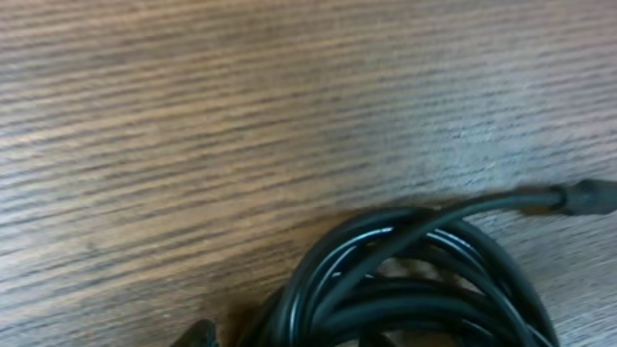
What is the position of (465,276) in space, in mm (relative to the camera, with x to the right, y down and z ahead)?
(42, 28, 115)

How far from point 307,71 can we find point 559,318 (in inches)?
4.34

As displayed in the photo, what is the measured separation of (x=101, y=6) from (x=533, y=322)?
0.137 m

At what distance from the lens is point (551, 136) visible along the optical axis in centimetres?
13.9

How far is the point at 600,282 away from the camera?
0.468 feet

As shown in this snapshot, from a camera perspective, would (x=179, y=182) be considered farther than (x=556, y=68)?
No

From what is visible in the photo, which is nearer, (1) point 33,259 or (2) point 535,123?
(1) point 33,259

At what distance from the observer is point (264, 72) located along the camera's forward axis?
112 millimetres

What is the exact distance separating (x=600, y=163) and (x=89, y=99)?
154 mm

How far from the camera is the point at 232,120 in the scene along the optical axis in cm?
10.9

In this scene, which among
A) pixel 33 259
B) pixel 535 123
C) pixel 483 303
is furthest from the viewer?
pixel 535 123

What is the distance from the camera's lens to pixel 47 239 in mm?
95

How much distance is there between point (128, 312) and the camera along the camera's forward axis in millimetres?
100

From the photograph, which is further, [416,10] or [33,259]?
[416,10]

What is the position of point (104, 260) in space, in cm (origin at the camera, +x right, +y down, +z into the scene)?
(-4.8, 2.0, 9.9)

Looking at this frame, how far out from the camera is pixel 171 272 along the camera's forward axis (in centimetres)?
10.3

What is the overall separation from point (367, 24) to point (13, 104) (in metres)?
0.090

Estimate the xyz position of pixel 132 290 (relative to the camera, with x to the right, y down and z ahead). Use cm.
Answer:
(-4.2, 2.8, 10.0)

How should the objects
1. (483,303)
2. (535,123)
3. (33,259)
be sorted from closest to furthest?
(33,259) → (483,303) → (535,123)

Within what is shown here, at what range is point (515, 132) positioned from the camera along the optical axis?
13.5 centimetres

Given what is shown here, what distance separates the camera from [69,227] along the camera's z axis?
97mm

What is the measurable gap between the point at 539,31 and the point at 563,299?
0.085 m

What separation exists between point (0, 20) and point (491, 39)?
13.0 cm
